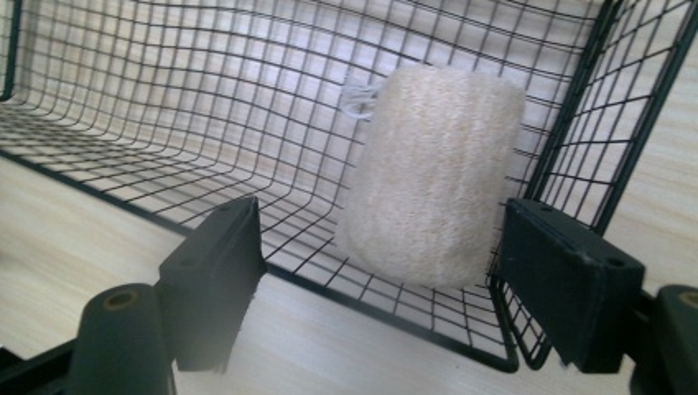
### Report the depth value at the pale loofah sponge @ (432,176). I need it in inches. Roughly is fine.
Roughly 5 in.

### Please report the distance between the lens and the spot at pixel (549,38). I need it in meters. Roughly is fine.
The spot at pixel (549,38) sits about 0.17 m away.

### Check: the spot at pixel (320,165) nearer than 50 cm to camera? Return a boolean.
true

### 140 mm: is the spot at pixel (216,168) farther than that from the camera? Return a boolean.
true

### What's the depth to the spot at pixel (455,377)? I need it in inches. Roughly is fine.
Its depth is about 8 in.

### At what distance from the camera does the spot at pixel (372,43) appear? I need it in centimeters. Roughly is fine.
It's roughly 19 cm from the lens.

